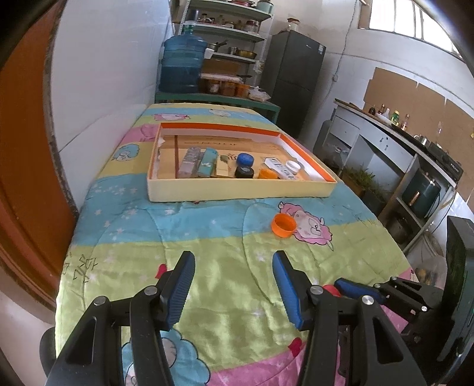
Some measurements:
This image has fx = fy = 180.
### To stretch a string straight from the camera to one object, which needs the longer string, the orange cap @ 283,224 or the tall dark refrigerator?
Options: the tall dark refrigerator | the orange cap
the tall dark refrigerator

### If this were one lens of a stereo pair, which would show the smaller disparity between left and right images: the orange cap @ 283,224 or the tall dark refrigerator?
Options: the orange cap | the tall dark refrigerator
the tall dark refrigerator

